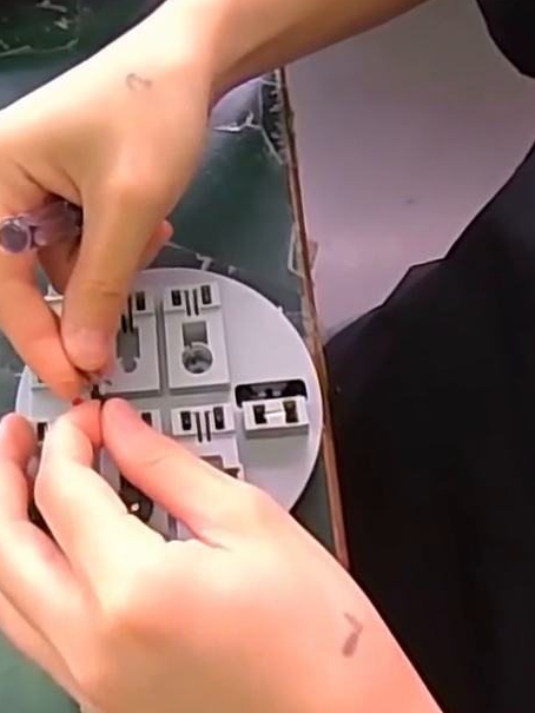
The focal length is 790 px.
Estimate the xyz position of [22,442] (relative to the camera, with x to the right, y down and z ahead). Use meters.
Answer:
(-0.078, 0.026, 0.251)

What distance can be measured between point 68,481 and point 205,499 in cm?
3.8

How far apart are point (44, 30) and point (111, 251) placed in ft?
0.622

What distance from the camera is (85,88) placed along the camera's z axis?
232mm

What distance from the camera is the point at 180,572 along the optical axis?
204 millimetres

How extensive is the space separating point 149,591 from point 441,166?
1.157 meters

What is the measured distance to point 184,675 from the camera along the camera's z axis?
7.84 inches

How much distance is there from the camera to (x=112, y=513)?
0.700ft

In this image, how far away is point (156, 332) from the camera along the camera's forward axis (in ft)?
0.928

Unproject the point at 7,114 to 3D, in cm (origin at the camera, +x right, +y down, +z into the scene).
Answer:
(-8.1, -7.5, 22.8)

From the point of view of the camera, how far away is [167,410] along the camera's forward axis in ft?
0.901

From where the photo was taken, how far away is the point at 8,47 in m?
0.353

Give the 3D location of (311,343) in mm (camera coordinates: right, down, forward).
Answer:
(15, -7, 310)

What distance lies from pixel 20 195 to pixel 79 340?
0.158 feet

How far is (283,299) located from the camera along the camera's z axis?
0.311 metres

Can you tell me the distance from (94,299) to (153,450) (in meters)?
0.048

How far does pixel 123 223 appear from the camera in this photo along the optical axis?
0.760 feet
